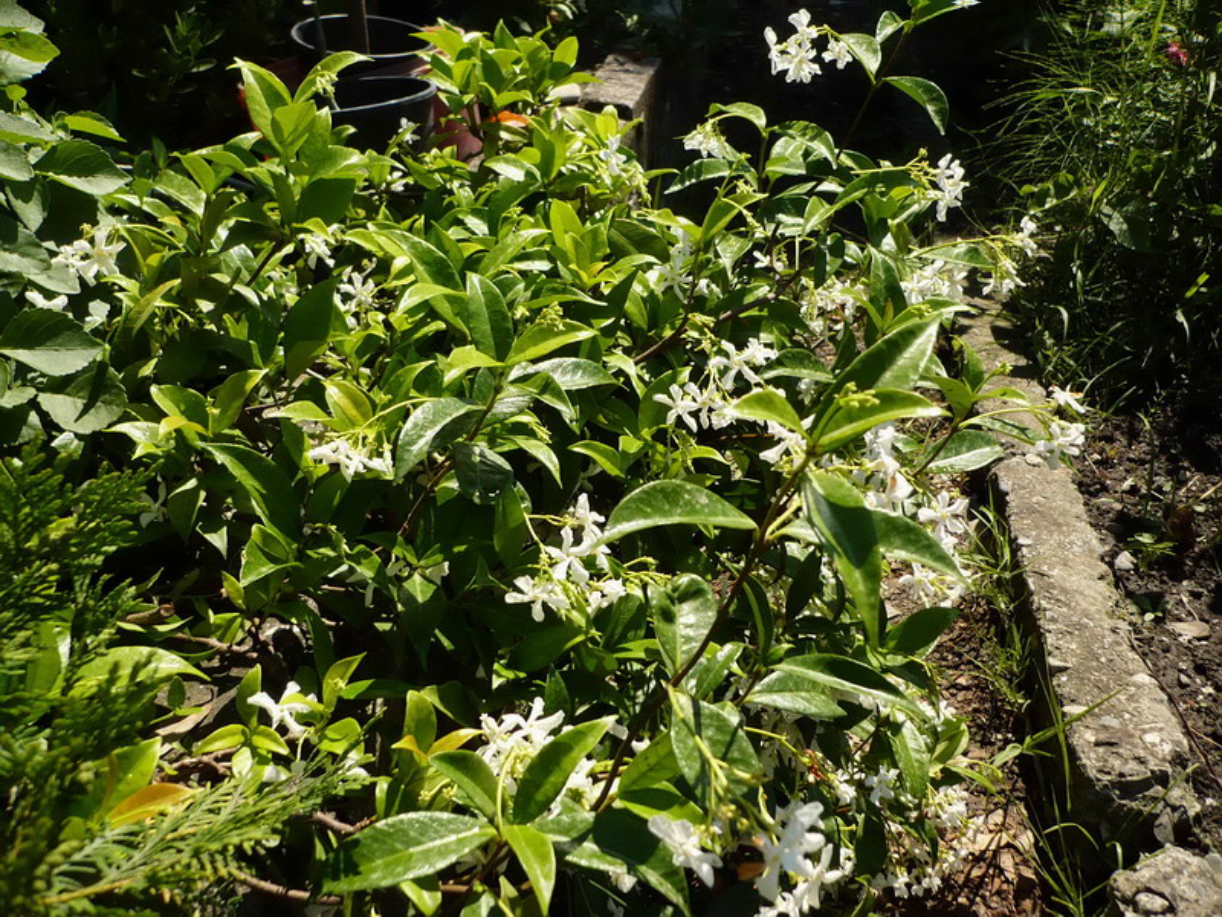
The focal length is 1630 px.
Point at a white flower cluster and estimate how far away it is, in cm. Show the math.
Position in the image: (570, 569)
Opposite edges: (536, 619), (604, 518)
Span in pixels = sqrt((604 - 536)**2 + (619 - 518)**2) = 122 px
Actual span ~ 5.8 cm
Distance from the camera = focal length * actual span / span in pixels = 1630 * 5.8 / 122 = 77.5 cm
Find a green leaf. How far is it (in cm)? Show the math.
Position in the image: (404, 850)
Opposite edges: (324, 874), (491, 826)
Span in pixels = sqrt((491 - 324)**2 + (874 - 826)**2) = 174 px
Actual span ~ 7.3 cm
Distance from the camera = focal length * actual span / span in pixels = 1630 * 7.3 / 174 = 68.4 cm
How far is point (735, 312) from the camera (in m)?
0.997
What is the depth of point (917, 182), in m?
0.963
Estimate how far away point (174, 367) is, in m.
0.872
